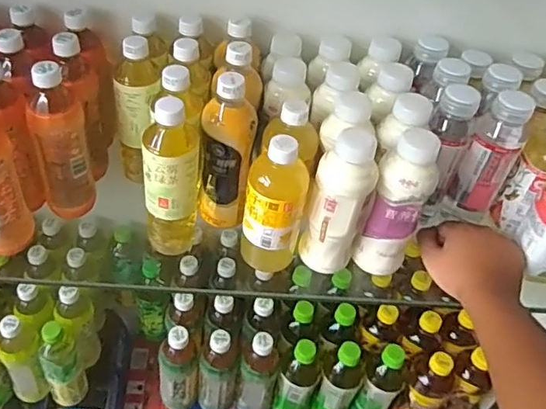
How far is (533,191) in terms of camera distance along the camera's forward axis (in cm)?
65.1

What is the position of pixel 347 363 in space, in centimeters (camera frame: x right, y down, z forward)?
(10.7, 23.8, 83.4)

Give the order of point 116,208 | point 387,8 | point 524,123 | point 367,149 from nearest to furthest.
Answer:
point 367,149 < point 524,123 < point 387,8 < point 116,208

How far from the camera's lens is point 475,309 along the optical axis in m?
0.59

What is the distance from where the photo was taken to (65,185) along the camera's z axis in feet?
2.02

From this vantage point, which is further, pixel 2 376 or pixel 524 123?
pixel 2 376

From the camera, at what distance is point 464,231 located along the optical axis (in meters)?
0.66

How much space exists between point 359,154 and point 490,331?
0.22 metres

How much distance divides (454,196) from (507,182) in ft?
0.21

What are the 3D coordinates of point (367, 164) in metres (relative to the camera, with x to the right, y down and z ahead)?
(0.094, -0.044, 0.538)

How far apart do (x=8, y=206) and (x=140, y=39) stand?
0.25m

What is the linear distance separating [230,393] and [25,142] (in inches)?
22.37

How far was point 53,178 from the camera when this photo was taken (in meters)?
0.60

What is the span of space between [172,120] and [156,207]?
0.382 ft

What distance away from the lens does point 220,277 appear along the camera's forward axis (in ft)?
2.96

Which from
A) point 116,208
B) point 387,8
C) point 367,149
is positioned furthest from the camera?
point 116,208

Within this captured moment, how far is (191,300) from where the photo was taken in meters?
0.85

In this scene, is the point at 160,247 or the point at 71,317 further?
the point at 71,317

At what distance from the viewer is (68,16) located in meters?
0.60

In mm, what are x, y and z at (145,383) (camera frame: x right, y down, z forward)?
(-292, 397, 1167)

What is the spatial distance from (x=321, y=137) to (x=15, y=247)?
1.294 feet

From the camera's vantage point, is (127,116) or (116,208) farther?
(116,208)

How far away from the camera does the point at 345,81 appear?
61.4 cm
